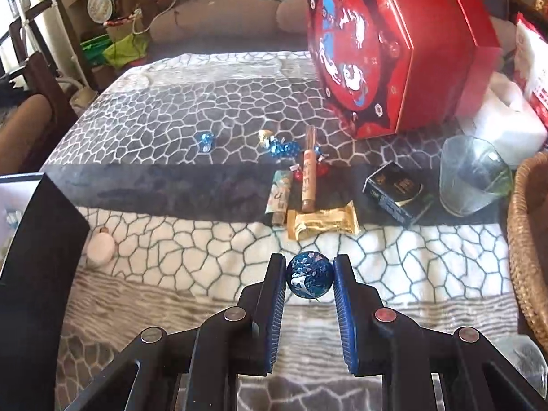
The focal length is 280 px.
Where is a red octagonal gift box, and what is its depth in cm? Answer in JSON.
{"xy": [405, 49], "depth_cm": 22.0}
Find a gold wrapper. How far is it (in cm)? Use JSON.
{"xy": [303, 225], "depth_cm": 30.2}
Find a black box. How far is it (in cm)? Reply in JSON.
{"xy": [395, 189], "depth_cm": 30.7}
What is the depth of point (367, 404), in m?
0.191
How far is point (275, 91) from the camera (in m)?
0.487
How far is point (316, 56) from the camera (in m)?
0.419
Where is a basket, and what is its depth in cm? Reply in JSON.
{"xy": [535, 174], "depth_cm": 27.2}
